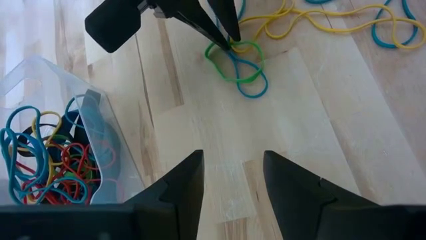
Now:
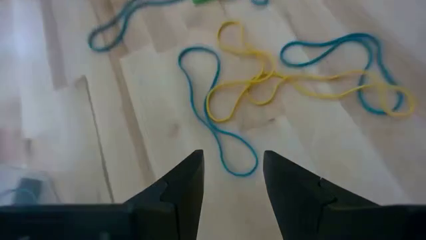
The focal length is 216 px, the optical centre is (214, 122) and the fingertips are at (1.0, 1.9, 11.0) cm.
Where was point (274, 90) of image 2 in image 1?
[291, 24]
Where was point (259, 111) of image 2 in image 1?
[274, 43]
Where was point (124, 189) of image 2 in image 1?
[161, 105]
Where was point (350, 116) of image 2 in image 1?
[359, 49]
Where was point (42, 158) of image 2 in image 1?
[100, 78]
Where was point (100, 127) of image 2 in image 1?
[142, 54]
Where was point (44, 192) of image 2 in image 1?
[102, 101]
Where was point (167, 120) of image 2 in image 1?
[195, 51]
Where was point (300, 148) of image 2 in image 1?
[307, 78]
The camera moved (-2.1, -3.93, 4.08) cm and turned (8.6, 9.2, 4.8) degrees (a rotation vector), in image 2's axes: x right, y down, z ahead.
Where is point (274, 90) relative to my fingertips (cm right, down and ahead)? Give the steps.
In image 1: (291, 24)
Lens distortion: small
With the camera's turn undone = (291, 24) rotated by (-8.6, -9.2, -4.8) degrees = (244, 60)
Shift in x = 244 − 274 = -30 px
Pixels from centre = 244 − 214 = 30 px
Depth = (focal length × move right − pixels from centre × move ahead) ÷ shift = (216 × (-2.1) − 30 × 4.08) ÷ (-30) = (-453.6 − 122.4) ÷ (-30) = -576 ÷ (-30) = 19.2 cm
Right of the camera = (x − centre x) × depth ÷ focal length = (274 − 214) × 19.2 ÷ 216 = 5.3 cm
Down from the camera = (y − centre y) × depth ÷ focal length = (90 − 122) × 19.2 ÷ 216 = -2.8 cm
Offset = (right, down, depth) − fingertips = (5.3, -2.8, 19.2) − (1.0, 1.9, 11.0) = (4.3, -4.7, 8.2) cm
Would closing now pinch that exact spot? no
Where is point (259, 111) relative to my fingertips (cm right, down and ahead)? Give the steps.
In image 1: (274, 43)
Lens distortion: small
With the camera's turn undone = (274, 43) rotated by (-8.6, -9.2, -4.8) degrees = (231, 77)
Shift in y = 77 − 111 = -34 px
Pixels from centre = 77 − 122 = -45 px
Depth = (focal length × move down − pixels from centre × move ahead) ÷ shift = (216 × (-3.93) − (-45) × 4.08) ÷ (-34) = (-848.88 − (-183.6)) ÷ (-34) = -665.28 ÷ (-34) = 19.6 cm
Right of the camera = (x − centre x) × depth ÷ focal length = (259 − 214) × 19.6 ÷ 216 = 4.1 cm
Down from the camera = (y − centre y) × depth ÷ focal length = (111 − 122) × 19.6 ÷ 216 = -1.0 cm
Offset = (right, down, depth) − fingertips = (4.1, -1.0, 19.6) − (1.0, 1.9, 11.0) = (3.1, -2.9, 8.6) cm
Would closing now pinch that exact spot? no
